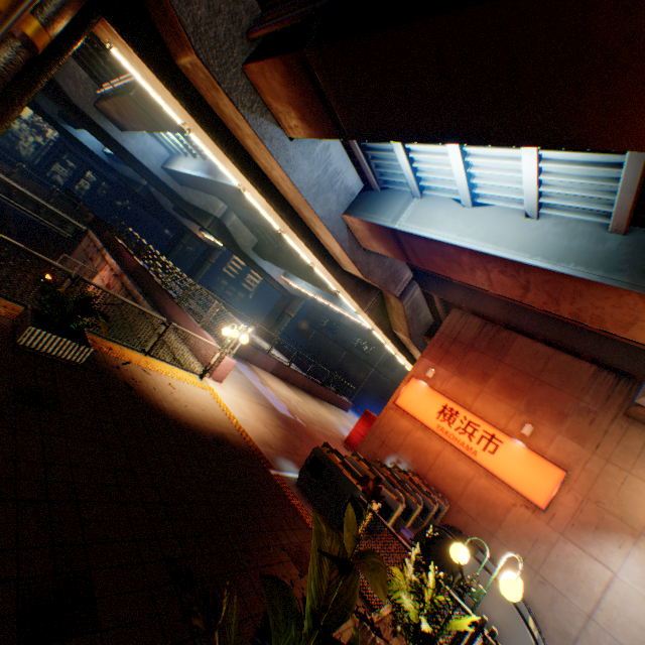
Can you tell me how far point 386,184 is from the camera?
11.5m

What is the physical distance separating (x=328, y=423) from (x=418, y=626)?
14.3 meters

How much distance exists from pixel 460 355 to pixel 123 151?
95.3 feet

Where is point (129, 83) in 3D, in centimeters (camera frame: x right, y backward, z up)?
(-941, -1573, 1167)

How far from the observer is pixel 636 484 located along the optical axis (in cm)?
1054

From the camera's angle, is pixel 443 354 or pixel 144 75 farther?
pixel 443 354

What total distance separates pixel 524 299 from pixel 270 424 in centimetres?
883

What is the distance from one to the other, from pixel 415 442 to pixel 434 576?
34.1ft

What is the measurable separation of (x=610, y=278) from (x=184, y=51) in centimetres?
1081

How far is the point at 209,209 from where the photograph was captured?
3039 centimetres

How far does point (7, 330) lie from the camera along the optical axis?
19.3 ft

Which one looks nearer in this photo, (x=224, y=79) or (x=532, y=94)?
(x=532, y=94)

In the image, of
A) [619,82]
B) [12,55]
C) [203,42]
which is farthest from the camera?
[203,42]

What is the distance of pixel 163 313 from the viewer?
15031mm

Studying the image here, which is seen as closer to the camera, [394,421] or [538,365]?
[538,365]

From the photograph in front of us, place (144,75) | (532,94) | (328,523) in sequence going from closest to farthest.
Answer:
(328,523) → (532,94) → (144,75)

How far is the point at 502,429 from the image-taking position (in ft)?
42.9

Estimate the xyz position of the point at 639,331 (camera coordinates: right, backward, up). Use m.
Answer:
(7.21, -7.34, -0.19)

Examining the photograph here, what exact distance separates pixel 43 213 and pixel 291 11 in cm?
2990

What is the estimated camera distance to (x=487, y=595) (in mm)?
7965

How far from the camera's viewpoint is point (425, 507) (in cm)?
1130

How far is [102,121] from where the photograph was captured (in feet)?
76.0

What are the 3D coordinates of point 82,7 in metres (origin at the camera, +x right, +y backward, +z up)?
(-4.95, -6.64, 6.48)
